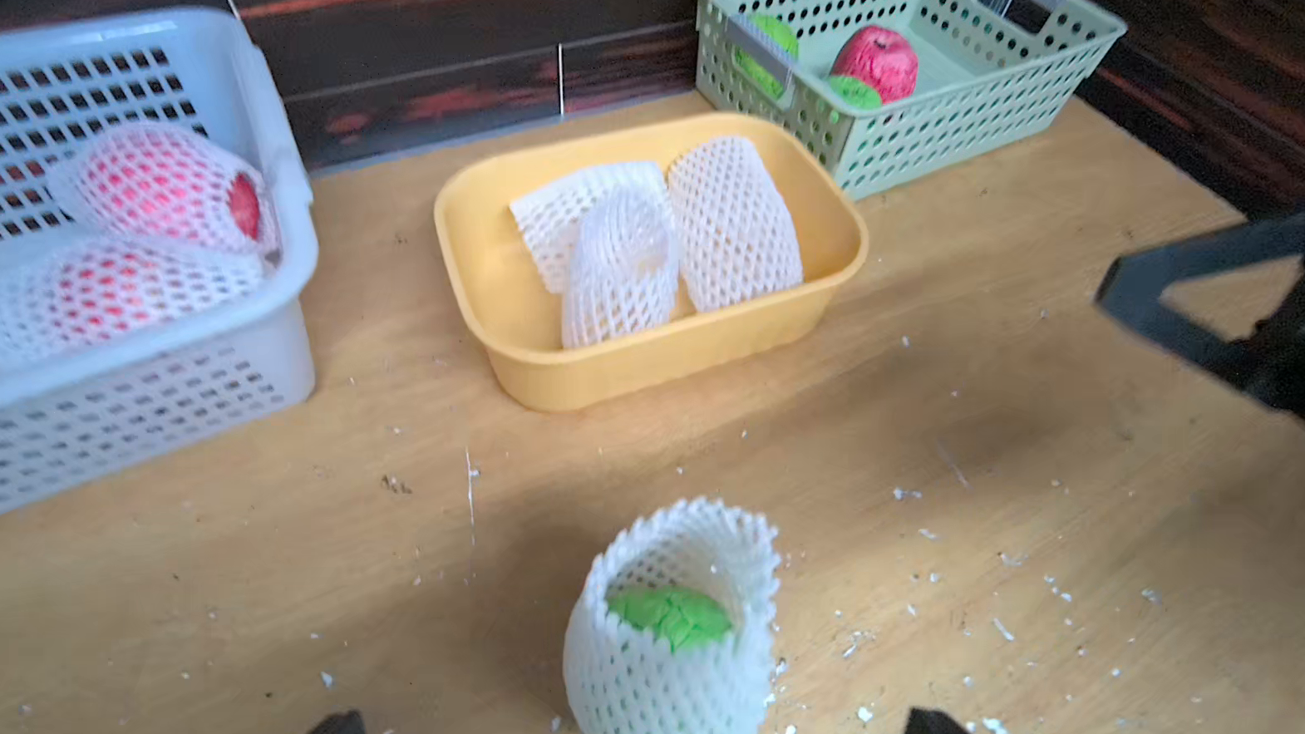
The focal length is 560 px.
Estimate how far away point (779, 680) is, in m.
0.265
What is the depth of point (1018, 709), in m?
0.264
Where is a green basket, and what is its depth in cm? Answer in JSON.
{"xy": [999, 77], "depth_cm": 41.1}
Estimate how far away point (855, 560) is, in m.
0.297
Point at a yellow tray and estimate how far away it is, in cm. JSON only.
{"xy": [556, 379], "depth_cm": 29.8}
